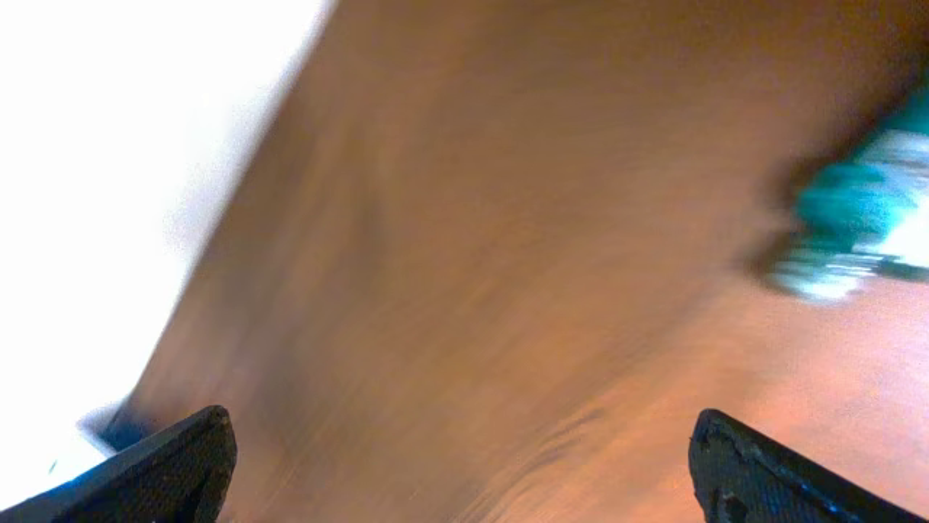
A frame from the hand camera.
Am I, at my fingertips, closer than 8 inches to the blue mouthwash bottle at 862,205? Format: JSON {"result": false}
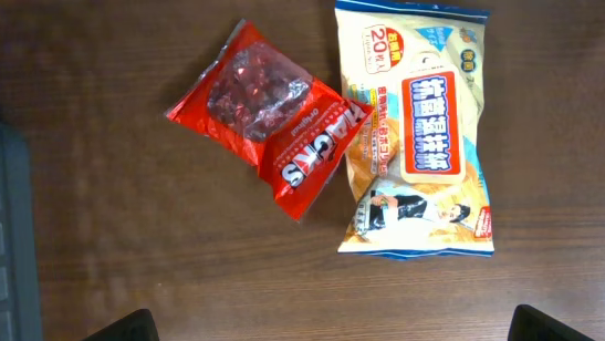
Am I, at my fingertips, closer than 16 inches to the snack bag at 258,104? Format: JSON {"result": true}
